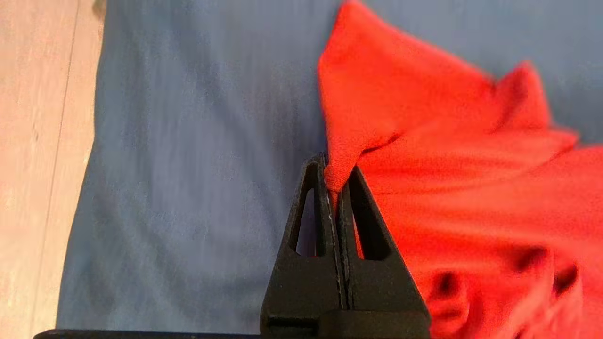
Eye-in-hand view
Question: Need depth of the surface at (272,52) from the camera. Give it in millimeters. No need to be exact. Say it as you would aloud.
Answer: two hundred five millimetres

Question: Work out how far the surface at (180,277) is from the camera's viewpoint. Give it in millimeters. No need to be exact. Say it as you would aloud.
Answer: one hundred seventy-four millimetres

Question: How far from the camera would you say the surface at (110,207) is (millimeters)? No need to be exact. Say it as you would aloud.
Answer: one hundred eighty-two millimetres

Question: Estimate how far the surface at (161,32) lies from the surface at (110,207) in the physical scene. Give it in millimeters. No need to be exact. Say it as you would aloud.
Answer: one hundred fourteen millimetres

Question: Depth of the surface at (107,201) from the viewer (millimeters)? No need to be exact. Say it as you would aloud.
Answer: one hundred eighty-three millimetres

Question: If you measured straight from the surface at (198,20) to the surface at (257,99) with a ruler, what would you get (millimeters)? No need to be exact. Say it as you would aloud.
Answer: sixty-four millimetres

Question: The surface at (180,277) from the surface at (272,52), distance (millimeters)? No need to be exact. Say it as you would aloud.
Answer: one hundred fifty-two millimetres

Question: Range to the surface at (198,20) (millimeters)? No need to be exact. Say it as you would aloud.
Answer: one hundred ninety-eight millimetres

